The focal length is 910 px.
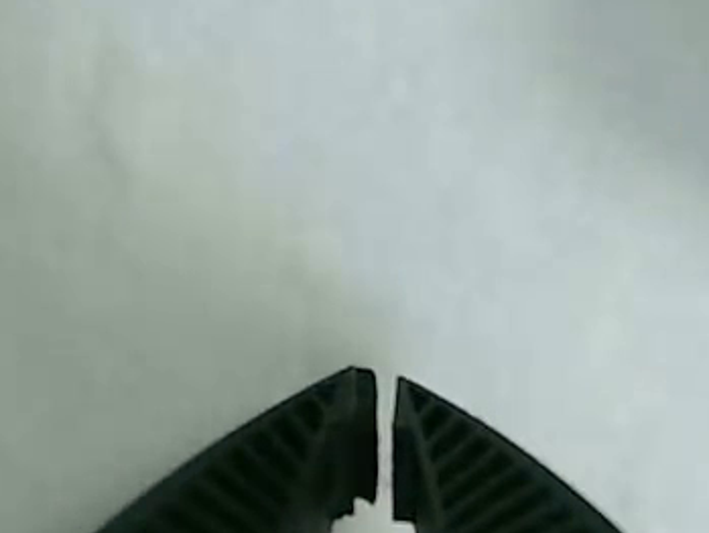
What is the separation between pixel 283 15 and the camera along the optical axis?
0.470 ft

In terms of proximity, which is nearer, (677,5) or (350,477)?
(350,477)

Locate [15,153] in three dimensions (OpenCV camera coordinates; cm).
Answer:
(-5.0, -1.7, 14.1)

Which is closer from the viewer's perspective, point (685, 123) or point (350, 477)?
point (350, 477)

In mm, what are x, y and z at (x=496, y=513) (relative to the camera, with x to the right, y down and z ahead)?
(16, 27, 99)

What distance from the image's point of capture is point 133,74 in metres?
0.142

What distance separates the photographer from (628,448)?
0.137m

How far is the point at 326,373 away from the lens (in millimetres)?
138

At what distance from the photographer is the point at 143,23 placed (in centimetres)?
14.3

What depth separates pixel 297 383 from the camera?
138mm

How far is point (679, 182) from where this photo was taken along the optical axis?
0.141 meters

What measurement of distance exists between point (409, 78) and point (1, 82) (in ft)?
0.201

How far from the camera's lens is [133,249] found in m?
0.140

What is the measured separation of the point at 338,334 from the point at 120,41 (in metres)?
0.055

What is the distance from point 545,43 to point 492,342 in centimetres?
4.8

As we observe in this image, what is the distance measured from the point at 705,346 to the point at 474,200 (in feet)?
0.139

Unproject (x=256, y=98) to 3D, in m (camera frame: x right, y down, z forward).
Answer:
(-0.015, -0.026, 0.142)

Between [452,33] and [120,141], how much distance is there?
53mm

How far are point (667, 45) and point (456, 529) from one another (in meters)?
0.087

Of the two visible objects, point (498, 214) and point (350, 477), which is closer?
point (350, 477)

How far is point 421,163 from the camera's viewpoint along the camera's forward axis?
141mm
